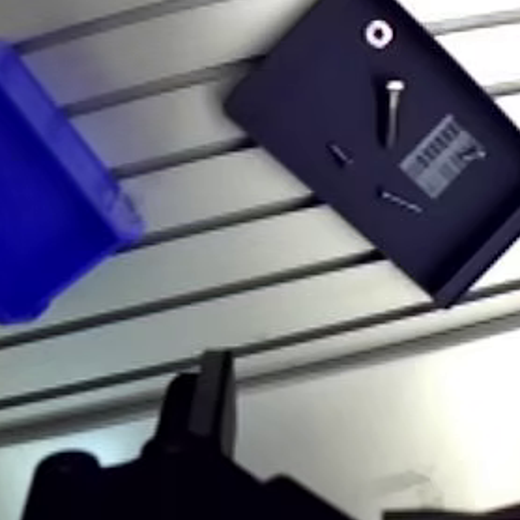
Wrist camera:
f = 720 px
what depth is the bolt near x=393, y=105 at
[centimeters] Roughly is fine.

45 cm

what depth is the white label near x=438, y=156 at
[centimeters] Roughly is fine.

48 cm

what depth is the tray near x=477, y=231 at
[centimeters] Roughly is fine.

50 cm

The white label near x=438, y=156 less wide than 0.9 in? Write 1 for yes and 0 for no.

0

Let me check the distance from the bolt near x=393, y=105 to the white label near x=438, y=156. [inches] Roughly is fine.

2 in

